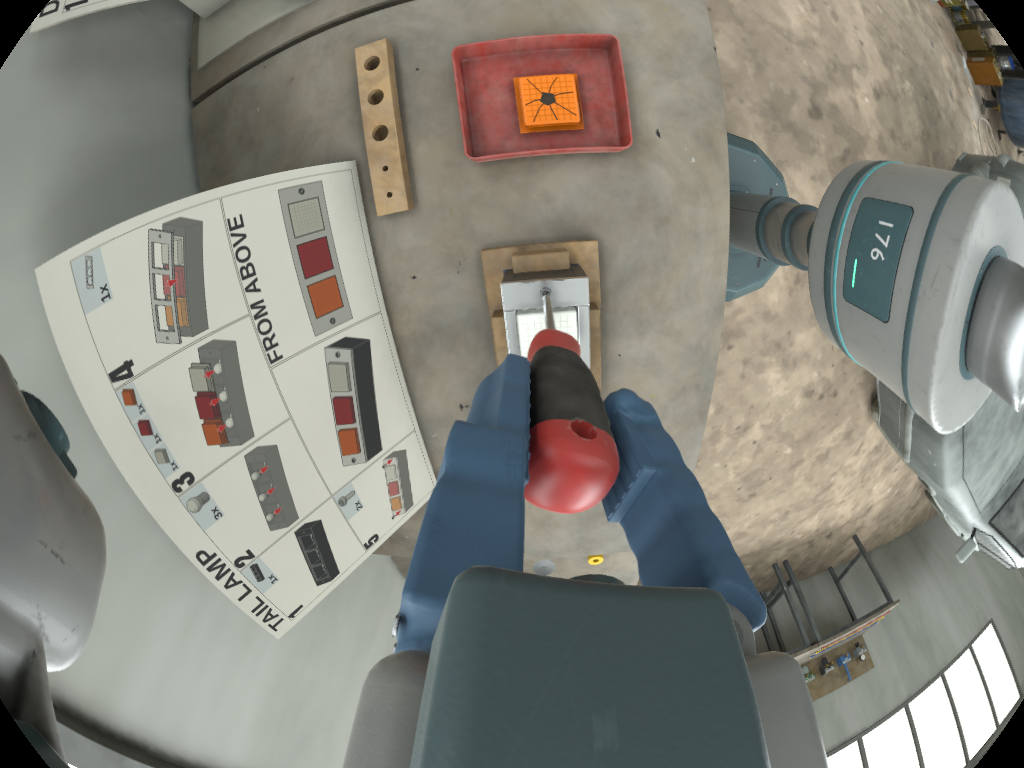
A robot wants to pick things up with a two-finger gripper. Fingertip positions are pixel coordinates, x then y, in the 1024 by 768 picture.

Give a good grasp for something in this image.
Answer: [[503, 107], [593, 100]]

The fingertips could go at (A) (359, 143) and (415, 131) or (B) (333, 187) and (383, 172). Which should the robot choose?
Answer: A

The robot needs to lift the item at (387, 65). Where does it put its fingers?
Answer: [[359, 132], [411, 117]]

